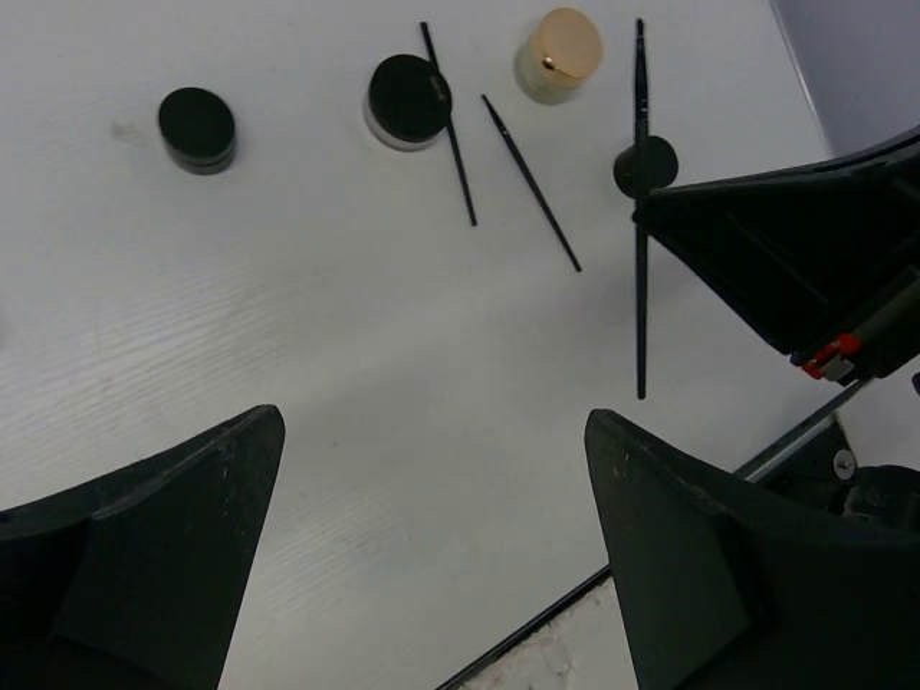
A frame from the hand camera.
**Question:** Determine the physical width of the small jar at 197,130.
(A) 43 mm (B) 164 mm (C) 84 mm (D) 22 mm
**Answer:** A

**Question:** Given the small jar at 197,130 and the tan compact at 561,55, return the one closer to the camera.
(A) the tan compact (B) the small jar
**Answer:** B

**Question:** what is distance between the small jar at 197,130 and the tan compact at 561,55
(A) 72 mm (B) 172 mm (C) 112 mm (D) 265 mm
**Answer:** D

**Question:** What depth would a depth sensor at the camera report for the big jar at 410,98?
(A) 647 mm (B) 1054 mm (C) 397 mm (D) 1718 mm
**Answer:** C

